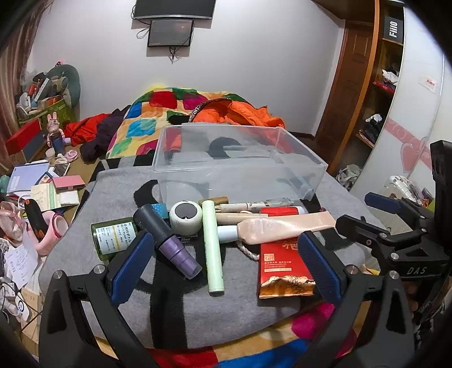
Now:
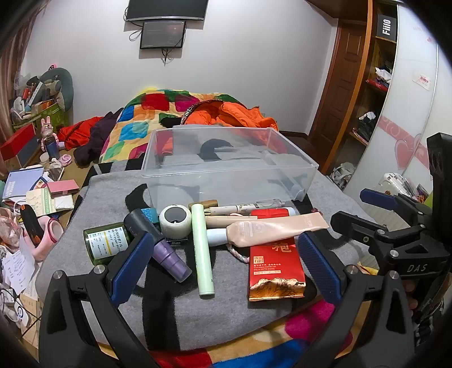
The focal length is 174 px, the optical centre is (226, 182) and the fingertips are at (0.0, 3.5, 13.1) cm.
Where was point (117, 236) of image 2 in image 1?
[126, 231]
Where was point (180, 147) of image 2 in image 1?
[189, 144]
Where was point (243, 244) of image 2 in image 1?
[254, 241]
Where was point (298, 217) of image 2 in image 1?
[308, 216]
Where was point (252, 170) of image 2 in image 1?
[263, 168]
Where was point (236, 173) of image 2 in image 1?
[247, 171]
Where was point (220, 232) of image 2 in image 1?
[231, 229]
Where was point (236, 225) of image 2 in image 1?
[247, 222]
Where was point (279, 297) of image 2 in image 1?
[289, 295]
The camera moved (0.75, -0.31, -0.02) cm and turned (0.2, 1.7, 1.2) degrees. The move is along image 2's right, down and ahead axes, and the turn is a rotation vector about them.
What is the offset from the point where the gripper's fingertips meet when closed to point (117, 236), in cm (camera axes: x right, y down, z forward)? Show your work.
Same point in image 1: (126, 231)
Lens distortion: too large to triangulate
Depth by eye: about 14.8 cm
Right of the camera: about -11.2 cm
Down from the camera: about 5.5 cm
Offset = (right, down, depth) - fingertips = (-11.2, 5.5, 14.8) - (0.0, 3.5, 13.1) = (-11.2, 2.0, 1.7) cm
Would the fingertips close on that exact spot? no
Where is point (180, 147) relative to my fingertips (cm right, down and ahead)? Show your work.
Same point in image 1: (189, 144)
Lens distortion: small
Without the rotation = (189, 144) rotated by (-0.2, -1.7, -1.2) degrees = (183, 145)
Disparity in x = 183 - 180 = 3 px, too small to triangulate
Depth by eye: about 33.8 cm
Right of the camera: about -9.2 cm
Down from the camera: about -7.1 cm
Offset = (right, down, depth) - fingertips = (-9.2, -7.1, 33.8) - (0.0, 3.5, 13.1) = (-9.2, -10.6, 20.7) cm
Would the fingertips close on that exact spot? no
